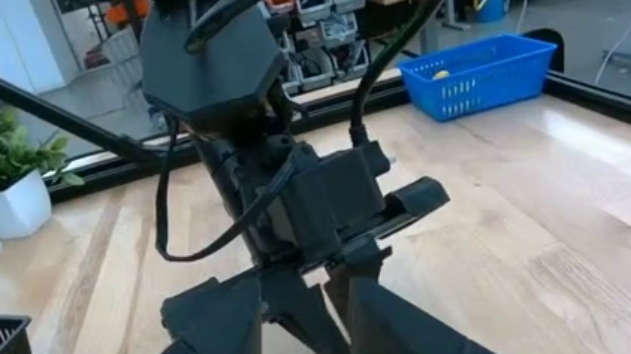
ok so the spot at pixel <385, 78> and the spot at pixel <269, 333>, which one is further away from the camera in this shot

the spot at pixel <385, 78>

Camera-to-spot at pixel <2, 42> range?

429.9 cm

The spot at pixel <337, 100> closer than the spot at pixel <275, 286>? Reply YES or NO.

NO

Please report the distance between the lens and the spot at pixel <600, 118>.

53.1 cm

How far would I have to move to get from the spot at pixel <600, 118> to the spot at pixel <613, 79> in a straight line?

263.3 cm

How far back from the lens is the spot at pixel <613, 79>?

279.4 cm

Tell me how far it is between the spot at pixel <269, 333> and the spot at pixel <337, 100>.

45.5 cm

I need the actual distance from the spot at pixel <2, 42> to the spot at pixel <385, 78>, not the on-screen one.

479.8 cm

